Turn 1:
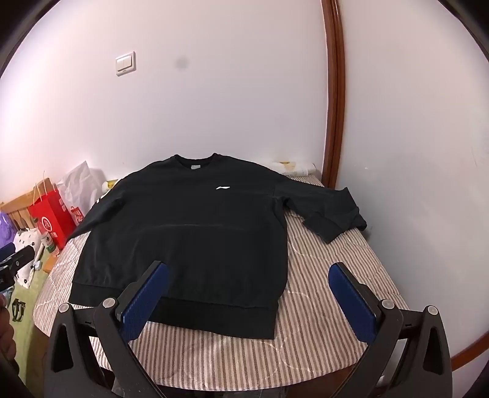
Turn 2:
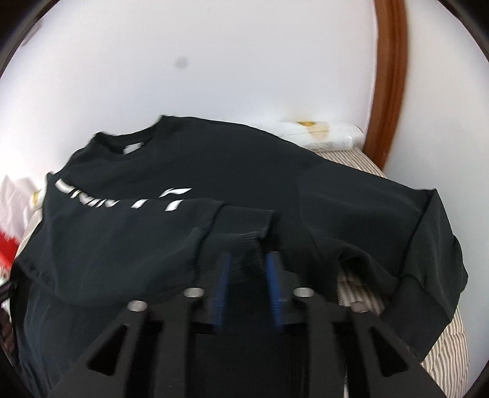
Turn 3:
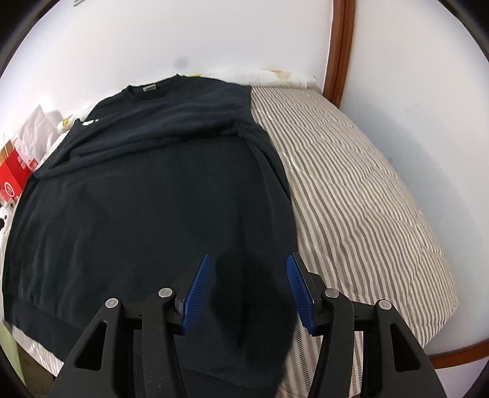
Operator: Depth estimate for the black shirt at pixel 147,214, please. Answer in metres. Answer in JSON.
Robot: {"answer_m": 0.174}
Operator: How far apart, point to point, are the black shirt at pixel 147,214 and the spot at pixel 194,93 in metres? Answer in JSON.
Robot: {"answer_m": 0.357}
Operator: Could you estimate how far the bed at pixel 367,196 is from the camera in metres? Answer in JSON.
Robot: {"answer_m": 0.207}
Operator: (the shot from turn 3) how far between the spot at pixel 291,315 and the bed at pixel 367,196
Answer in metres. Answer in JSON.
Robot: {"answer_m": 0.175}
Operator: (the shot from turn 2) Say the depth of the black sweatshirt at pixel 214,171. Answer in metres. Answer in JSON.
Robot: {"answer_m": 0.288}
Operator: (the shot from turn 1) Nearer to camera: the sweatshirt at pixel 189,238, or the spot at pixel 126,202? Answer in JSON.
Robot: {"answer": "sweatshirt at pixel 189,238"}
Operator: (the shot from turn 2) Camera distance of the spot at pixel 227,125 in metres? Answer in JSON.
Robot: {"answer_m": 0.327}
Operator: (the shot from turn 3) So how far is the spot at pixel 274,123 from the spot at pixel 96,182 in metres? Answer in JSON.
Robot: {"answer_m": 0.303}
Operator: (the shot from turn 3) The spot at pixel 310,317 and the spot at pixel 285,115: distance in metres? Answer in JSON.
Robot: {"answer_m": 0.351}
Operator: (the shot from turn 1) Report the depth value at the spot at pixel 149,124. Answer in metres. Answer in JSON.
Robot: {"answer_m": 0.587}
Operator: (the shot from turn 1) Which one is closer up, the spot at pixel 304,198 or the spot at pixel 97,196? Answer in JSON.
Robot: {"answer": "spot at pixel 304,198"}
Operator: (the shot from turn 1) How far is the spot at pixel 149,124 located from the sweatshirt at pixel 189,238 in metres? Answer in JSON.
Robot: {"answer_m": 0.486}
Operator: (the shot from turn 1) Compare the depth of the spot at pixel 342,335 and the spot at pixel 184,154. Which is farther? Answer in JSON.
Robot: {"answer": "spot at pixel 184,154"}
